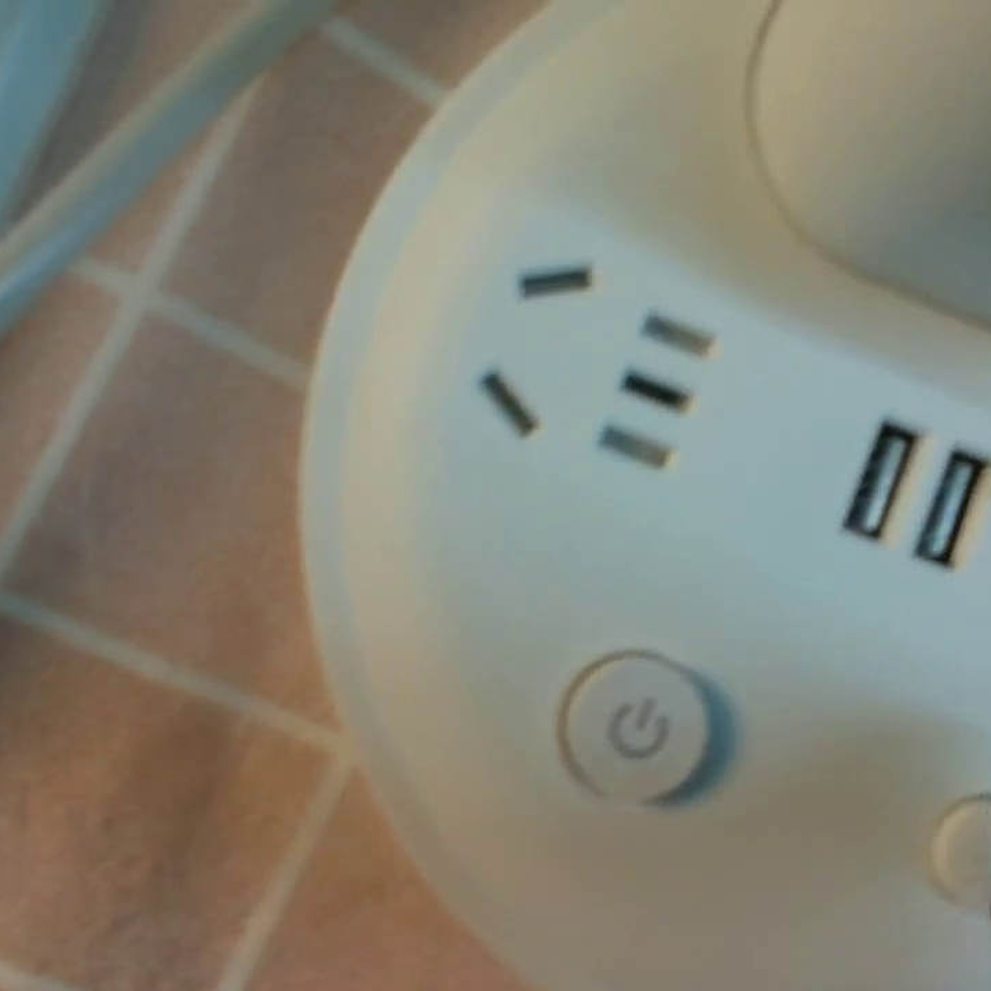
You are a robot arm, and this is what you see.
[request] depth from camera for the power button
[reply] 12.9 cm from the camera.
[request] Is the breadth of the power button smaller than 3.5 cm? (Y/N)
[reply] Y
